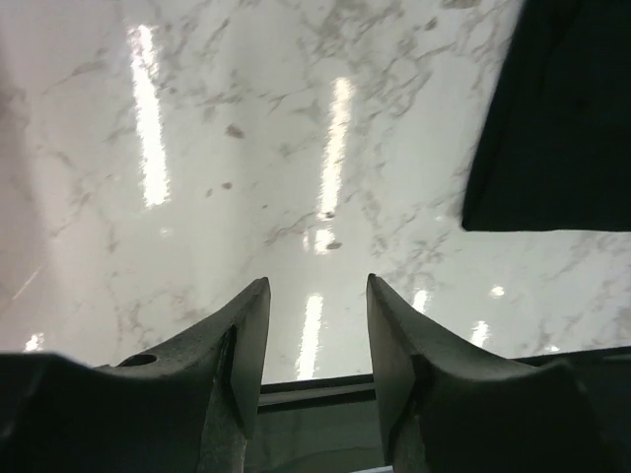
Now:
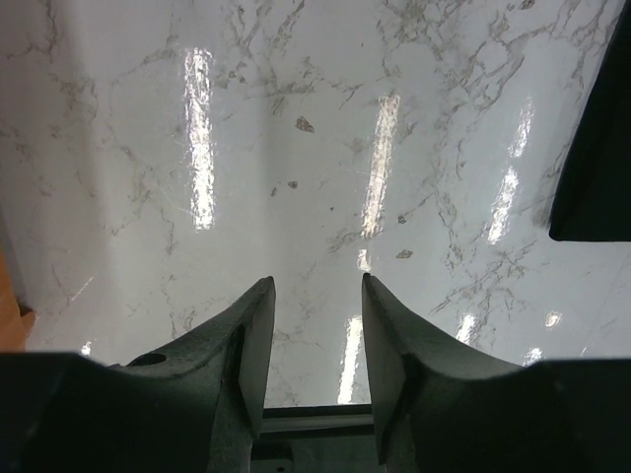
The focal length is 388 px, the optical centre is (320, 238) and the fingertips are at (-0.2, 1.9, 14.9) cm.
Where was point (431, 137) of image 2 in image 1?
[352, 141]
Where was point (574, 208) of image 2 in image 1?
[479, 203]
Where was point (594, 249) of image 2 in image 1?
[498, 238]
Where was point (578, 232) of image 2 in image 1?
[485, 224]
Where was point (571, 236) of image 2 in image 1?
[479, 226]
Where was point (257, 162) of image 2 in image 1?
[191, 166]
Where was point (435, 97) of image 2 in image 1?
[353, 106]
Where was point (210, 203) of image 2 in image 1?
[148, 204]
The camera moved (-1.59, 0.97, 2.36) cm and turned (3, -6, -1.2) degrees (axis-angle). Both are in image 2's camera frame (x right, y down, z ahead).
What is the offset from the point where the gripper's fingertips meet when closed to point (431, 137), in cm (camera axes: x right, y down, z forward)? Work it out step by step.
Match in image 1: (352, 141)
Lens distortion: small
Without the rotation = (352, 141) rotated by (-3, 6, 1.2) degrees = (395, 162)
Shift in x = 395 - 431 = -36 px
Pixels from centre = 395 - 320 = 75 px
Depth = (focal length × move right - pixels from centre × move ahead) / shift = (388 × (-1.59) - 75 × 2.36) / (-36) = (-616.92 - 177) / (-36) = -793.92 / (-36) = 22.1 cm
Right of the camera = (x - centre x) × depth / focal length = (431 - 320) × 22.1 / 388 = 6.3 cm
Down from the camera = (y - centre y) × depth / focal length = (137 - 238) × 22.1 / 388 = -5.8 cm
Offset = (right, down, depth) - fingertips = (6.3, -5.8, 22.1) - (-0.2, 1.9, 14.9) = (6.5, -7.7, 7.2) cm
Between the fingers? no
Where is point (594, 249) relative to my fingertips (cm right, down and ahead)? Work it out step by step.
Match in image 1: (498, 238)
Lens distortion: small
Without the rotation = (498, 238) rotated by (-3, 6, 1.2) degrees = (550, 263)
Shift in x = 550 - 594 = -44 px
Pixels from centre = 550 - 320 = 230 px
Depth = (focal length × move right - pixels from centre × move ahead) / shift = (388 × (-1.59) - 230 × 2.36) / (-44) = (-616.92 - 542.8) / (-44) = -1159.72 / (-44) = 26.4 cm
Right of the camera ≈ 18.9 cm
Down from the camera ≈ 0.8 cm
Offset = (right, down, depth) - fingertips = (18.9, 0.8, 26.4) - (-0.2, 1.9, 14.9) = (19.1, -1.1, 11.5) cm
Between the fingers? no
